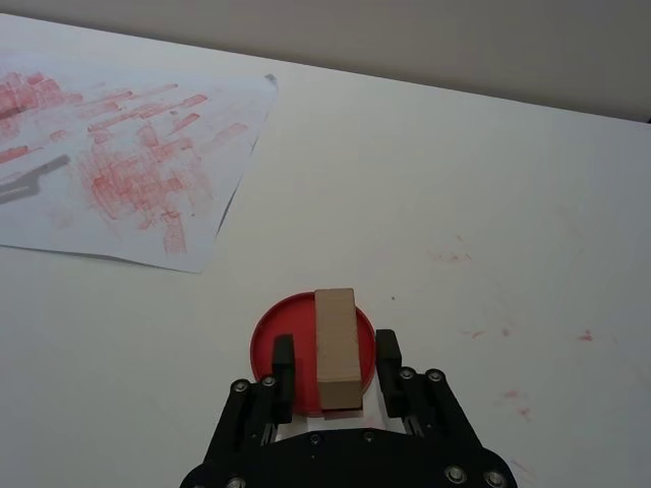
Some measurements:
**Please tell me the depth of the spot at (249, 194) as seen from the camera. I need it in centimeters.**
about 27.7 cm

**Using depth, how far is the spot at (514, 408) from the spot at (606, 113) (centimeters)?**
about 25.7 cm

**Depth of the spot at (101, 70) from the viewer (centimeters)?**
about 34.2 cm

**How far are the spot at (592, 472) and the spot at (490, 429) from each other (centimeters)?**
about 4.8 cm

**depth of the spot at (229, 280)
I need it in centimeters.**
about 24.1 cm

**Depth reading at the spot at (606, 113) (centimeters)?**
about 31.9 cm

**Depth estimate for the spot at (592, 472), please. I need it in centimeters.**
about 18.9 cm

